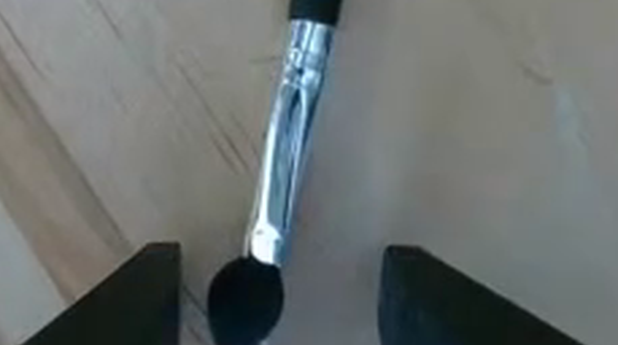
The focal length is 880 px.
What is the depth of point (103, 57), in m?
0.109
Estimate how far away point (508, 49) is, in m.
0.108
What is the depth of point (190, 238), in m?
0.107
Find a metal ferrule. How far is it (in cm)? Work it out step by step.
Location: (309, 36)
Endpoints: (261, 260), (313, 23)
Size in the image = sqrt((313 - 261)^2 + (260 - 23)^2) = 243 px
True size: about 3.0 cm
Depth = focal length * true size / size in the image = 880 * 3.0 / 243 = 10.9 cm
